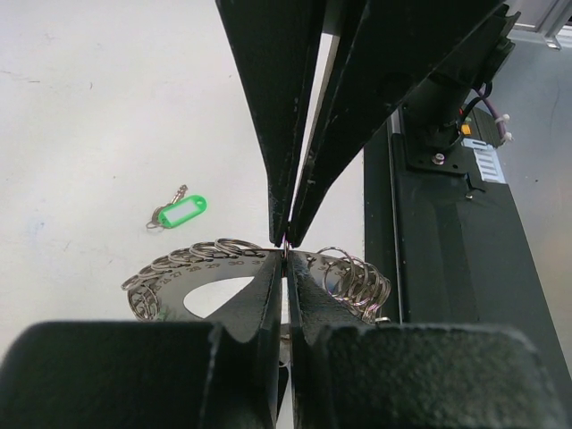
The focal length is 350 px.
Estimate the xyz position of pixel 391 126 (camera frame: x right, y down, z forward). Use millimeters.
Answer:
(132, -119, 443)

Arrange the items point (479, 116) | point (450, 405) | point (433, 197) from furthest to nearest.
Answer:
point (479, 116) → point (433, 197) → point (450, 405)

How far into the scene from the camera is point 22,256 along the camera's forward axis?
29.9cm

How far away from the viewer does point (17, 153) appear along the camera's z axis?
363 mm

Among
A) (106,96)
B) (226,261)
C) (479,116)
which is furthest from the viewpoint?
(479,116)

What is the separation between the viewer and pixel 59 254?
11.92 inches

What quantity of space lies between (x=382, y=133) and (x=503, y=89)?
8.84 inches

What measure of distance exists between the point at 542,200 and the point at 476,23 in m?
0.42

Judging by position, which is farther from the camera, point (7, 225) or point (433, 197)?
point (433, 197)

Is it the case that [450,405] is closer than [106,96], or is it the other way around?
[450,405]

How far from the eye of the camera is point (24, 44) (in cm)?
47.1

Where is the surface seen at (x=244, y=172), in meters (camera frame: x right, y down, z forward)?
(-0.047, -0.052, 0.378)

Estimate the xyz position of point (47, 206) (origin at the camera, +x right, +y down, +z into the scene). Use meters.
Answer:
(-0.228, -0.013, 0.330)

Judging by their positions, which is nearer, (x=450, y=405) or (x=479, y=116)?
(x=450, y=405)

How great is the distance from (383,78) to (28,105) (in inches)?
18.70

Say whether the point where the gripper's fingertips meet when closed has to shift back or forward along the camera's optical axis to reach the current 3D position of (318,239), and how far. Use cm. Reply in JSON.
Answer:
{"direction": "forward", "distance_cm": 19.0}

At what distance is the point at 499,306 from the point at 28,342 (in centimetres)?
36.0

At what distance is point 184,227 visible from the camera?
331 millimetres

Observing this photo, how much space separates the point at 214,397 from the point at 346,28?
0.07 m

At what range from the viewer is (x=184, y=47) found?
19.70 inches

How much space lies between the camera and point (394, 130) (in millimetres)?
438

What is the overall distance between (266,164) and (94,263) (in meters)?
0.26

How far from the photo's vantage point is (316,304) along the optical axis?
91 millimetres

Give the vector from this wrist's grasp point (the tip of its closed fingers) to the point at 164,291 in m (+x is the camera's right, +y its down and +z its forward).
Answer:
(-0.064, 0.021, 0.036)

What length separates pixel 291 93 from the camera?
8.3 cm

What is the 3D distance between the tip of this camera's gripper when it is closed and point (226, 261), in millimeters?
31

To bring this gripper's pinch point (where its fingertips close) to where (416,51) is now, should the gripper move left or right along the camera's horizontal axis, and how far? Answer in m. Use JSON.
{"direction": "right", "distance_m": 0.027}
